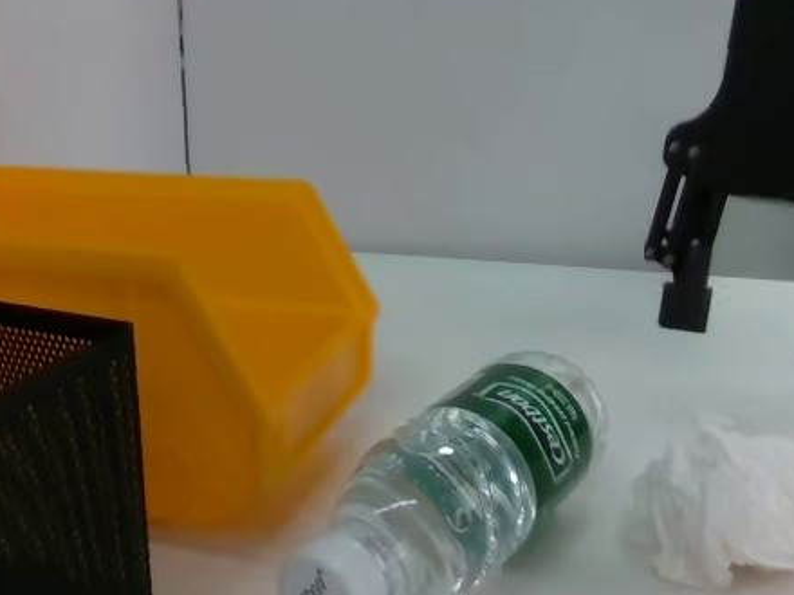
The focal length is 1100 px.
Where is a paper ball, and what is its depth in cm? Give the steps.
Pixel: (731, 503)
Edges: (726, 587), (741, 432)
Size in pixels = √((741 - 726)² + (587 - 432)²) = 156 px
Physical size ≈ 5.5 cm
Distance from the camera = focal length × physical size / size in pixels = 1100 × 5.5 / 156 = 38.8 cm
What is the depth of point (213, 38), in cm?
86.0
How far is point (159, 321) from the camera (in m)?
0.404
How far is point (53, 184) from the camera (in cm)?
56.2
